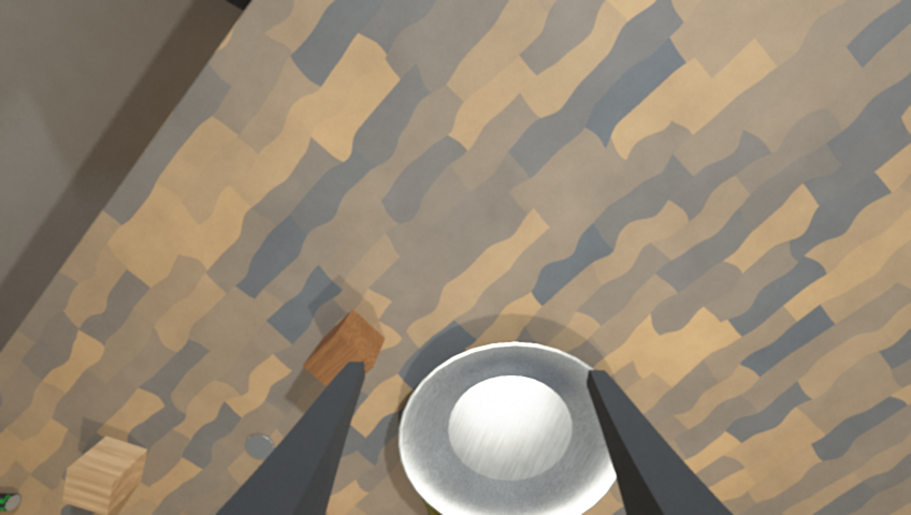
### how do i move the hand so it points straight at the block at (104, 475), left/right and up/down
29.9 centimetres left and 22.3 centimetres down

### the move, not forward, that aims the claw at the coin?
18.5 centimetres left and 22.2 centimetres down

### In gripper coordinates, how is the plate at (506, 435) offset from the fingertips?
3.3 centimetres right, 20.3 centimetres down and 15.8 centimetres forward

